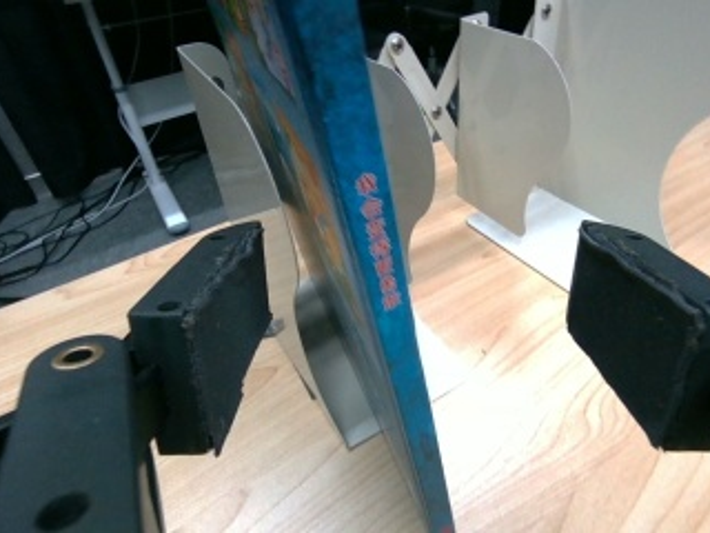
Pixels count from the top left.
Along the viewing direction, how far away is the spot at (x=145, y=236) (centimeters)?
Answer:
164.4 centimeters
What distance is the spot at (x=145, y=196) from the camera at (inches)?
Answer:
72.6 inches
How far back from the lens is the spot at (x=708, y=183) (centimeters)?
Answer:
40.1 centimeters
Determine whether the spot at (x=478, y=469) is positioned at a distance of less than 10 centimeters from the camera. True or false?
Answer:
false
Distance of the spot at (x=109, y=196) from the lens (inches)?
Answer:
72.4 inches
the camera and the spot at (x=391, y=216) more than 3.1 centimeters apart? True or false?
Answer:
true
